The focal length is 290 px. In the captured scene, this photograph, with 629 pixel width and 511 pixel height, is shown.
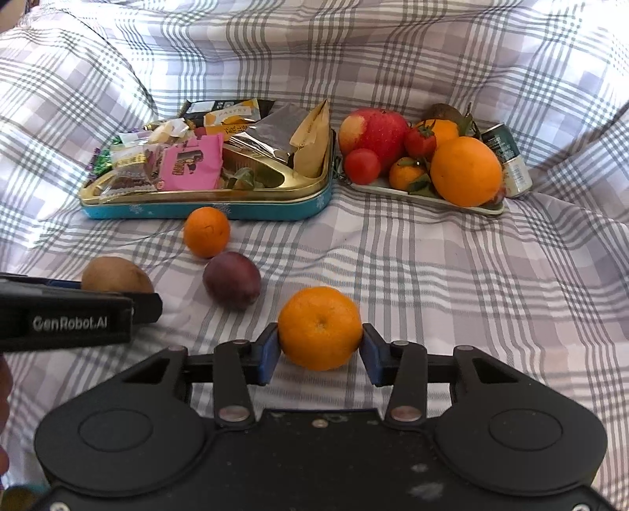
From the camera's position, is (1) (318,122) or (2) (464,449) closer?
(2) (464,449)

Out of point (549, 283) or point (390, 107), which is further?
point (390, 107)

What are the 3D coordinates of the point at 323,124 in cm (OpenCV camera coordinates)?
(0.1, -14.0, 27.9)

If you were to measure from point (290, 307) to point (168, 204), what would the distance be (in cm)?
18.5

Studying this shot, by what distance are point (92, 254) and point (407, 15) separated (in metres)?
0.40

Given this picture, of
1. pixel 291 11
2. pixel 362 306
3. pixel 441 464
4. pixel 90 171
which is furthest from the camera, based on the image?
pixel 90 171

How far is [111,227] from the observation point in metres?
0.25

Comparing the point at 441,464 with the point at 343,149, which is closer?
the point at 441,464

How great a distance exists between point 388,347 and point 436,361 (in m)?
0.02

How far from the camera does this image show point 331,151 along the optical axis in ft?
0.93

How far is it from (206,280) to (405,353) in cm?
13.9

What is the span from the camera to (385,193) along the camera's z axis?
0.891ft

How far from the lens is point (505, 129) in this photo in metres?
0.30

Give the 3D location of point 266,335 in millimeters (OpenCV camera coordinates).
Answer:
(-23, 31, 116)

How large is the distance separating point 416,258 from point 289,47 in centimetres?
29.4

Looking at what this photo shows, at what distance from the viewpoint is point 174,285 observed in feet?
0.66

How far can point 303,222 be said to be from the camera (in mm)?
250

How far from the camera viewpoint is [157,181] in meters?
0.25

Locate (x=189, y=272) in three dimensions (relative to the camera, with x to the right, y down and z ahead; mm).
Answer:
(-102, 9, 209)

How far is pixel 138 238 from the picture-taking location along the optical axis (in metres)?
0.24

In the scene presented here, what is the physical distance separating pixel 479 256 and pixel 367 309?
0.382ft

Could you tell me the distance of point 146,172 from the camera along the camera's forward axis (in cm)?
24.5

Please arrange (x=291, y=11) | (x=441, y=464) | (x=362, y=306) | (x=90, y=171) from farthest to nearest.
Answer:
1. (x=90, y=171)
2. (x=291, y=11)
3. (x=362, y=306)
4. (x=441, y=464)
